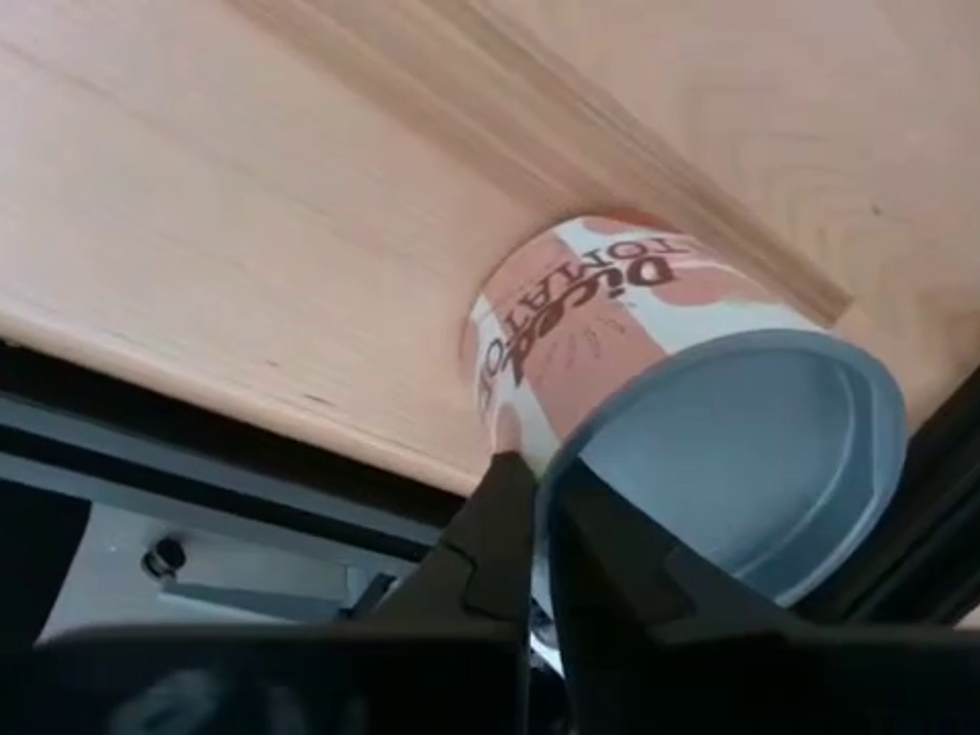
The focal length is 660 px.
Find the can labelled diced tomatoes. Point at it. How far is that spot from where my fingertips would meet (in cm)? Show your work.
Where the fingertips would meet: pixel (544, 479), depth ≈ 10.9 cm
Can labelled diced tomatoes: pixel (648, 350), depth ≈ 9.5 cm
Ahead = object depth - fingertip depth = 9.5 - 10.9 = -1.4 cm
Right of the fingertips ≈ 1.4 cm
Down from the fingertips ≈ -2.1 cm
Distance = sqrt(ahead^2 + right^2 + down^2) = sqrt((-1.4)^2 + 1.4^2 + (-2.1)^2) = 2.9 cm
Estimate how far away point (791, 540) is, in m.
0.13
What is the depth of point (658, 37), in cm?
12.0
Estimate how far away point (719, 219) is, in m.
0.14
